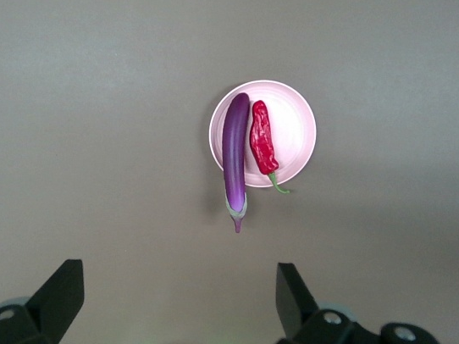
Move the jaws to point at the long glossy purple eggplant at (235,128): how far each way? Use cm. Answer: 6.9 right and 7.7 up
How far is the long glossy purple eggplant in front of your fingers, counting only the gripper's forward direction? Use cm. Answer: 41.7
